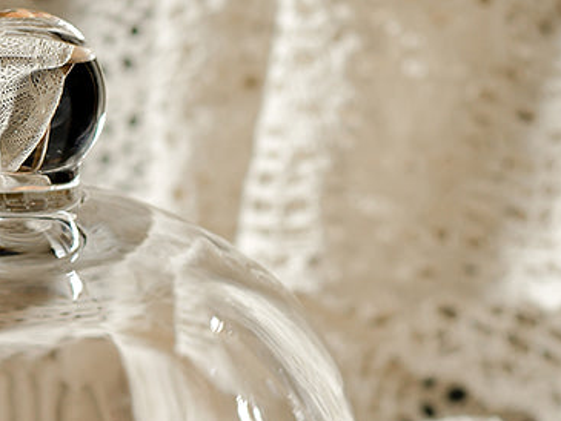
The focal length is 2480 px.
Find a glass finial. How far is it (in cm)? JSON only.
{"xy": [19, 103], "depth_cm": 52.9}
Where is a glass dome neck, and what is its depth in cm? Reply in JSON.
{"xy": [17, 191], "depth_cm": 54.7}
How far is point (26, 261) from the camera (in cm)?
55.4
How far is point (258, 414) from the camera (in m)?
0.579
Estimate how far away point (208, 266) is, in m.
0.583
